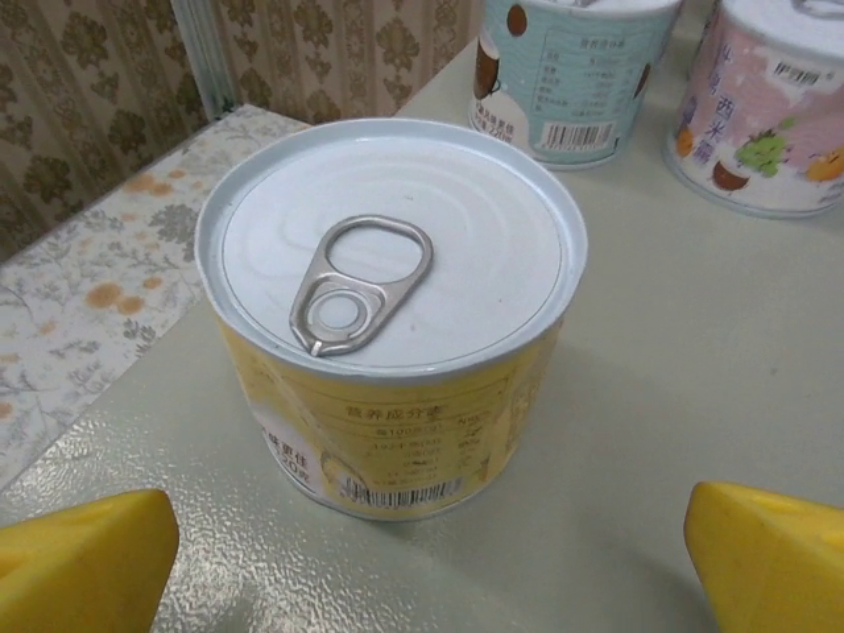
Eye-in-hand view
Tell me how much farther the gripper must advance to line up with the tin at 563,69.
In the pointing direction, the distance still to close between the jaws and the tin at 563,69 is 13.7 centimeters.
What advance is still needed to bring the fingertips level with the label at 397,454?
The remaining forward travel before the fingers are even with the label at 397,454 is 0.7 centimeters.
Does the end effector have to travel left to line up with the tin at 563,69?
No.
Fingertips to the can at 391,388, what's the distance?
From the end effector fingertips to the can at 391,388 it is 2.9 centimeters.
Looking at the wrist camera feed, what's the up/down separation between the tin at 563,69 and the gripper's pointing line?
On the wrist cam picture, the tin at 563,69 is away from where the fingers aim, vertically, by 7.4 centimeters up.
